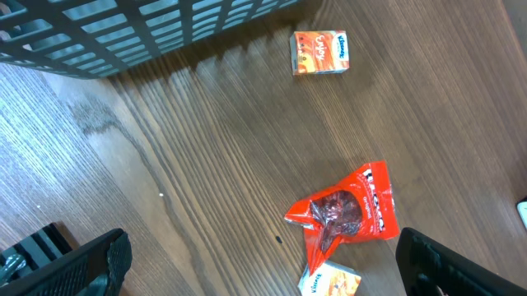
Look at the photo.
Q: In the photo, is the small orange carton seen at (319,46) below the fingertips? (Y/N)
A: N
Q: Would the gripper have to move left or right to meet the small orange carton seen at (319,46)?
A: right
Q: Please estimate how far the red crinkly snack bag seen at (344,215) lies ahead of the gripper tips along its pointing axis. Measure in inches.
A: roughly 7.8 in
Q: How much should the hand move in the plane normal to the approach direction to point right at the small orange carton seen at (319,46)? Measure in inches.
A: right: 2.9 in, then up: 1.6 in
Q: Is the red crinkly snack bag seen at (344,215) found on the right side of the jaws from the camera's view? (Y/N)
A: Y
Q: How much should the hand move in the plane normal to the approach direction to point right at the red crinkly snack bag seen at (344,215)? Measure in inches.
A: right: 4.1 in, then down: 6.1 in
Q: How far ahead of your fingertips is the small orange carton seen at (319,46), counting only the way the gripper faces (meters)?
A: roughly 0.299 m
